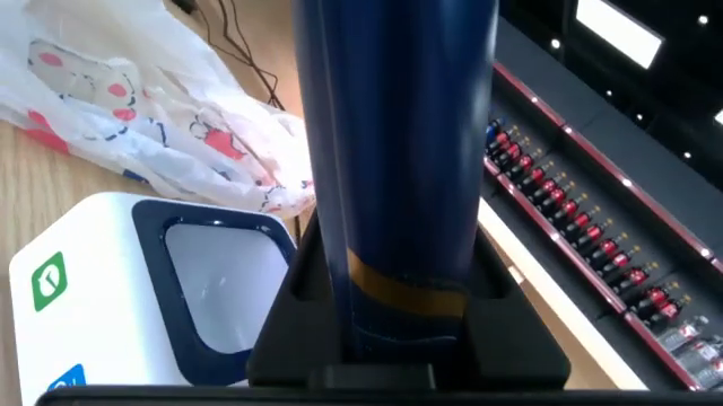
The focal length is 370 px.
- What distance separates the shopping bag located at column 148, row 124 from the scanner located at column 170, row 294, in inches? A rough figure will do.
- Approximately 6 in
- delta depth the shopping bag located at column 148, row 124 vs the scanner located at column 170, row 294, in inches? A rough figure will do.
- Approximately 4 in
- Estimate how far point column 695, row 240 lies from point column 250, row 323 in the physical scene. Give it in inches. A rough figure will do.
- Approximately 79 in
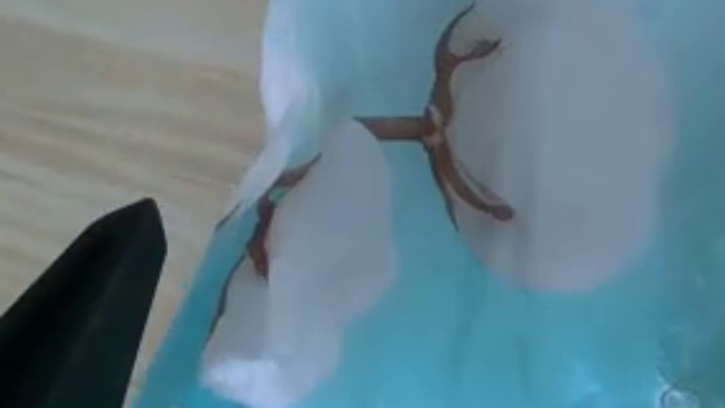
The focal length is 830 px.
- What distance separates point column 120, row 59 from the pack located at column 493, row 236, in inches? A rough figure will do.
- Approximately 6 in
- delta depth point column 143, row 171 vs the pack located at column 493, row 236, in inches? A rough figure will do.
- Approximately 4 in
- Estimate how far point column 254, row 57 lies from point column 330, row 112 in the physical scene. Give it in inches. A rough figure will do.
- Approximately 4 in
